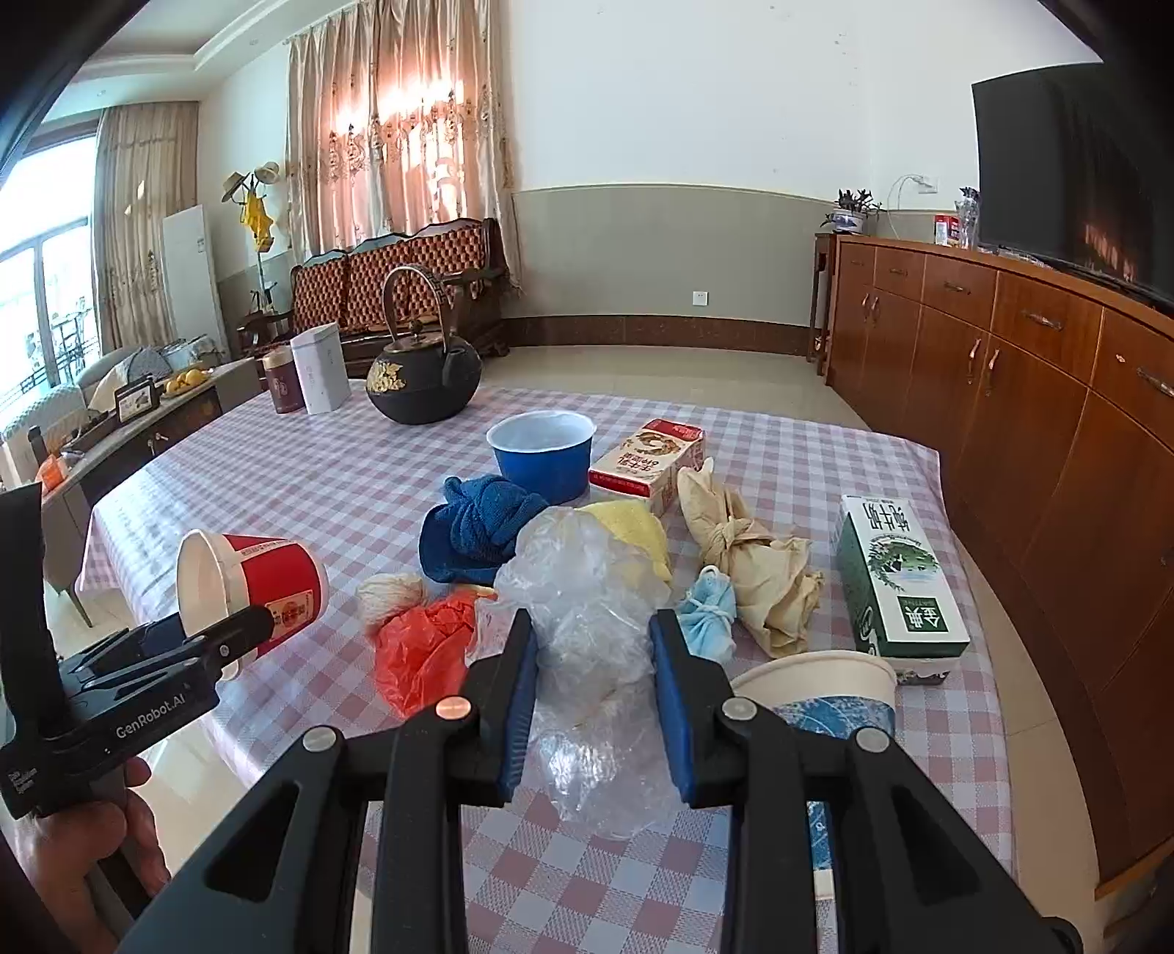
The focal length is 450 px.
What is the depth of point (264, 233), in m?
2.21
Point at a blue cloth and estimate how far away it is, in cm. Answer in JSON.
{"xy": [467, 534], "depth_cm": 27.7}
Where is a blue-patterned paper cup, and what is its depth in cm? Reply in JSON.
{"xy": [837, 693], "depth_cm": 12.5}
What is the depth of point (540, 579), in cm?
12.1
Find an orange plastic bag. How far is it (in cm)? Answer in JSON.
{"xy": [422, 643], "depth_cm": 17.9}
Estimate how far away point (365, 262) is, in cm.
231.5
